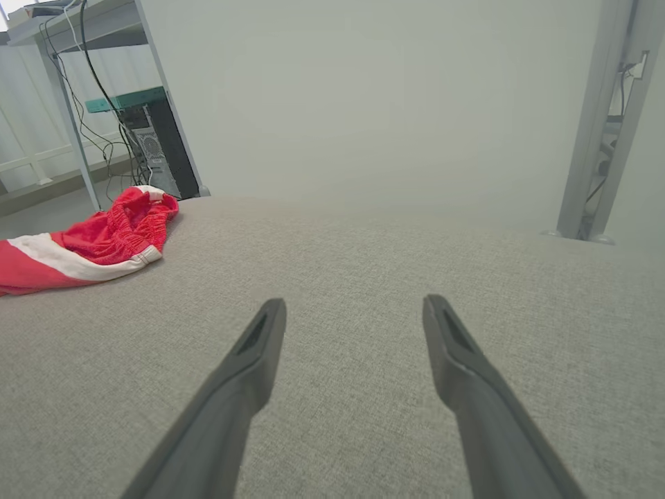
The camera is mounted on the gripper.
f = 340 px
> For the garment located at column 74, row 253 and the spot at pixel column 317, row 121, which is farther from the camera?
spot at pixel column 317, row 121
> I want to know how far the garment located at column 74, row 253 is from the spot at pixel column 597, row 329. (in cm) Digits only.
41.9
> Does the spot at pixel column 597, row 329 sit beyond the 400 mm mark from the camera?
No
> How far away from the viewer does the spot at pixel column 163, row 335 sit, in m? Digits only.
0.241
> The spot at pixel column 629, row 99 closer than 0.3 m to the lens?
No
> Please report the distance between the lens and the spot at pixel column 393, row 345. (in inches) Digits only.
7.8
